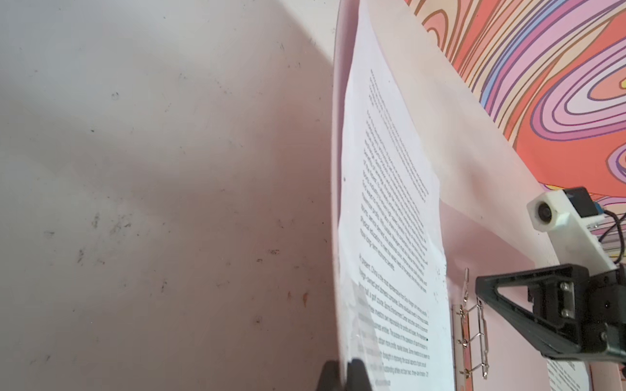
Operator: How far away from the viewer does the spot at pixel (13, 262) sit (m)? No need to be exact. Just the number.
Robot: 0.13
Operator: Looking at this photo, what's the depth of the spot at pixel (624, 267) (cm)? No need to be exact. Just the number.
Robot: 23
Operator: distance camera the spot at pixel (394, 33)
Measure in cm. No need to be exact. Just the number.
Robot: 39
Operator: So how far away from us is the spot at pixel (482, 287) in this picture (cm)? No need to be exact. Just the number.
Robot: 27
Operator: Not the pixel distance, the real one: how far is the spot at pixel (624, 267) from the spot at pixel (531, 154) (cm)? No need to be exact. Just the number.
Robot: 47
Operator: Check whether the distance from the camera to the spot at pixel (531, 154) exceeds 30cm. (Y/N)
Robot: Y
